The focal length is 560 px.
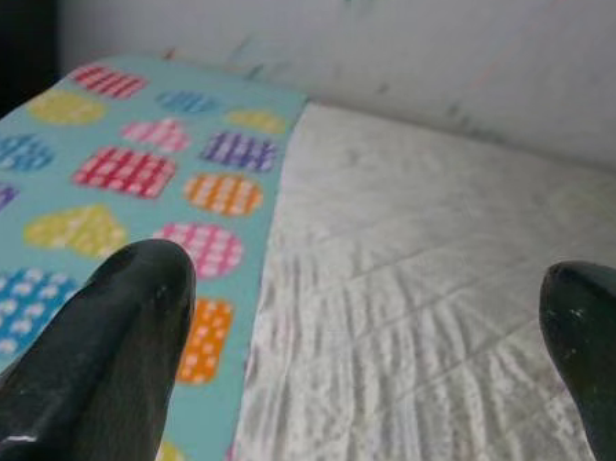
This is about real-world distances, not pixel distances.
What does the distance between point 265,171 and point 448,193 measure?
1.138ft

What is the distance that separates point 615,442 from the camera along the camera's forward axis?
0.08 m

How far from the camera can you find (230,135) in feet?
3.47

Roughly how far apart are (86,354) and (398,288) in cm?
70.9

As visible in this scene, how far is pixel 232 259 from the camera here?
74.3 centimetres

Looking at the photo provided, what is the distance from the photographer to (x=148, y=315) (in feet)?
0.26

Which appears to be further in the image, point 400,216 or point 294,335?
point 400,216

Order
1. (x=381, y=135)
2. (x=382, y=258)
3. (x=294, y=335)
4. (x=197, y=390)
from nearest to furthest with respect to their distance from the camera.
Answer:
(x=197, y=390) < (x=294, y=335) < (x=382, y=258) < (x=381, y=135)

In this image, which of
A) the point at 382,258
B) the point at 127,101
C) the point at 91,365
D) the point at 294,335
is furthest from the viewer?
the point at 127,101

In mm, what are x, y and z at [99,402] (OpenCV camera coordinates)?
(-23, 20, 64)

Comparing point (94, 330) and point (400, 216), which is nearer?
point (94, 330)

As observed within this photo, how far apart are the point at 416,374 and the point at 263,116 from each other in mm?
713

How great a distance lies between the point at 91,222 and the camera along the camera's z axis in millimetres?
752

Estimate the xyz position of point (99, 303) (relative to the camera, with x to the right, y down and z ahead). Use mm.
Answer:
(-28, 10, 76)

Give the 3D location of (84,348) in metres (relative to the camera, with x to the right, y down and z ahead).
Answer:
(-0.026, 0.014, 0.067)

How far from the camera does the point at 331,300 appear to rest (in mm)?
705

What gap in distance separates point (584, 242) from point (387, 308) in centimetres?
48.9

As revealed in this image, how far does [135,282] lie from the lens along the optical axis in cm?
8.3

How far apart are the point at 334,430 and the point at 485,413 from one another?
0.567 feet

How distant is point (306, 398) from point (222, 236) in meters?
0.30

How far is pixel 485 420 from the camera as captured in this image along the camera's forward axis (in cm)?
57.9

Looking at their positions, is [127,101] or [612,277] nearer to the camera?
[612,277]

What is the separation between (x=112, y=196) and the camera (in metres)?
0.81
